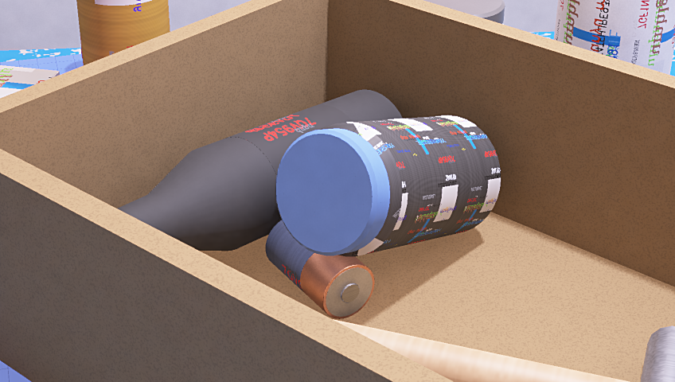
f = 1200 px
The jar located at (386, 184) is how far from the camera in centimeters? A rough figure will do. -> about 60 cm
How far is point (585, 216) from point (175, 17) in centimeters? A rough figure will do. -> about 67 cm
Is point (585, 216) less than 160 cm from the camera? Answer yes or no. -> yes
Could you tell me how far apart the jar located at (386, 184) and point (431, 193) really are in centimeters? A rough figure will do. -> about 4 cm
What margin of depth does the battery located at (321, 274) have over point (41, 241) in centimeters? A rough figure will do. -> about 9 cm
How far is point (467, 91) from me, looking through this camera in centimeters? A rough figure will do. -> about 72 cm
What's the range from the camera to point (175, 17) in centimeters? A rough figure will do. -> about 125 cm
